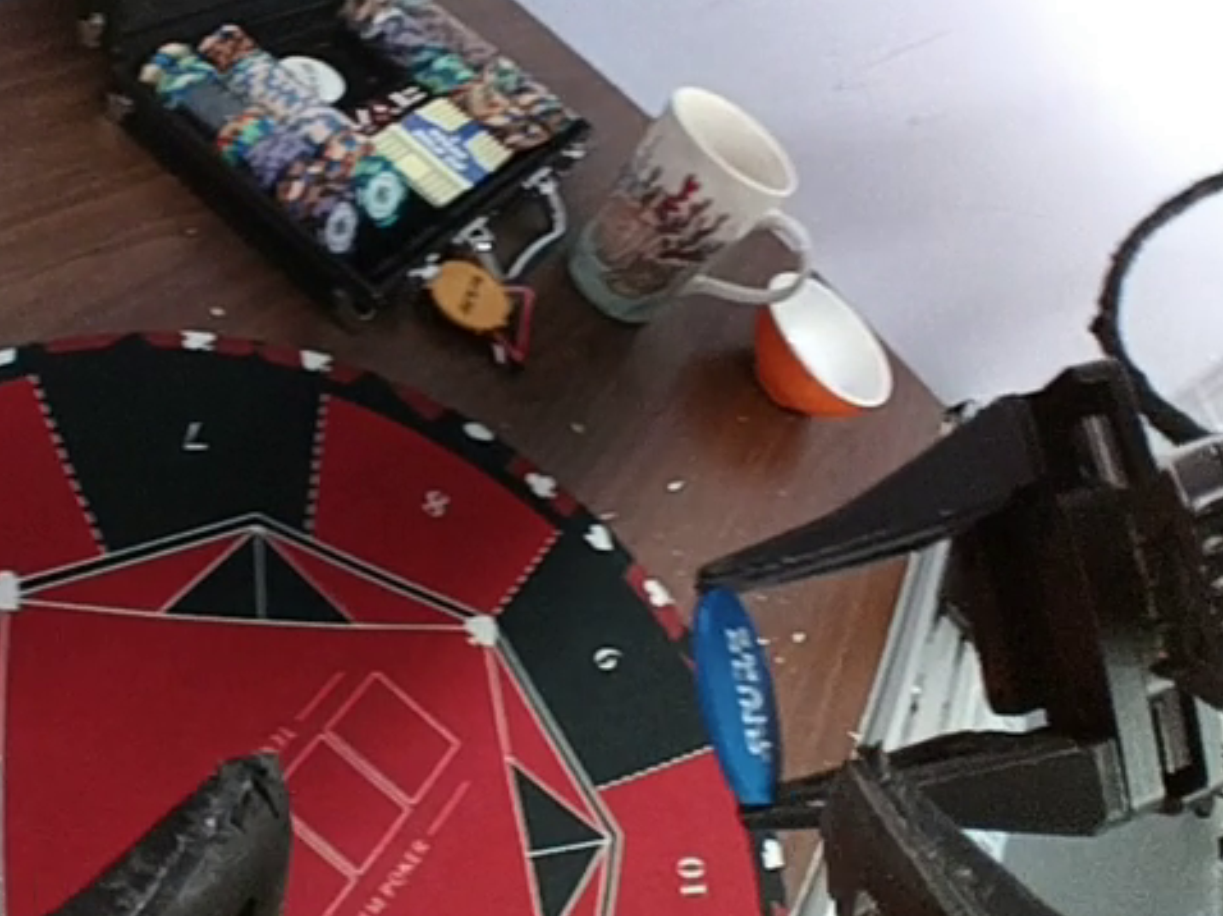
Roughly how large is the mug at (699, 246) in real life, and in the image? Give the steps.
Real size: about 14.2 cm
Opposite edges: (651, 319), (771, 138)
Size in pixels = sqrt((771 - 651)^2 + (319 - 138)^2) = 217 px
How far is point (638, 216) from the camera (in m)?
0.51
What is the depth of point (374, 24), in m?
0.57
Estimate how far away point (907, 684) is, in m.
0.50
